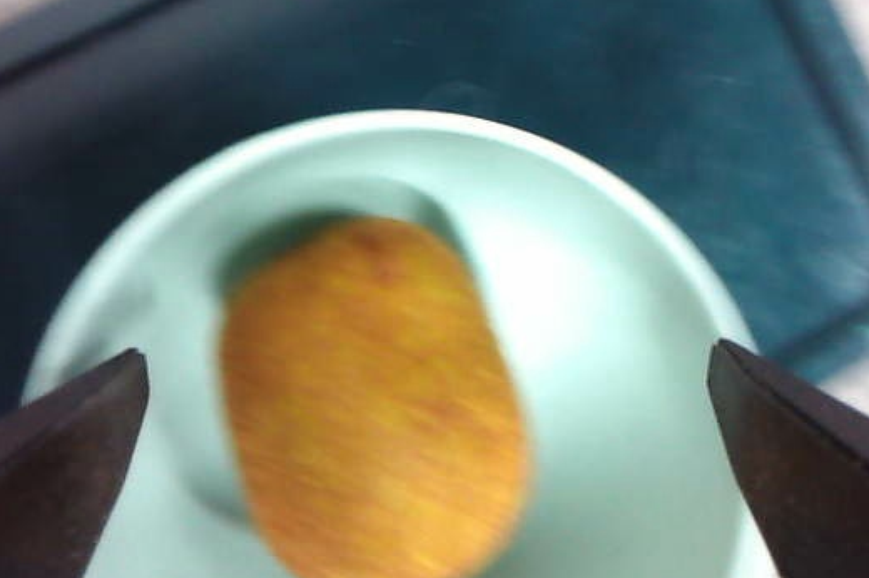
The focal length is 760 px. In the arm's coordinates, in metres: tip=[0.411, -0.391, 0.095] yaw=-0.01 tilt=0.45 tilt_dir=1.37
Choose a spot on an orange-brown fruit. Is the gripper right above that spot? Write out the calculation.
Orange-brown fruit: pixel (370, 400)
Spot straight below the gripper: (430, 352)
Error right in the image ≈ -0.011 m
Error up in the image ≈ -0.008 m
Image right, in the arm's axes = (cos(yaw), sin(yaw)) = (cos(-0.01), sin(-0.01)) = (1.000, -0.010)
Image up, in the arm's axes = (-sin(yaw), cos(yaw)) = (0.010, 1.000)
Move = error right * image right + error up * image up = -0.011 * (1.000, -0.010) + (-0.008) * (0.010, 1.000) = (-0.011, -0.008) m
Target = tip + move = (0.411, -0.391) + (-0.011, -0.008) = (0.400, -0.399) m
Length of the move = sqrt((-0.011)^2 + (-0.008)^2) = 0.014 m
Lined up (within 0.02 m)? 0.014 < 0.02, so yes
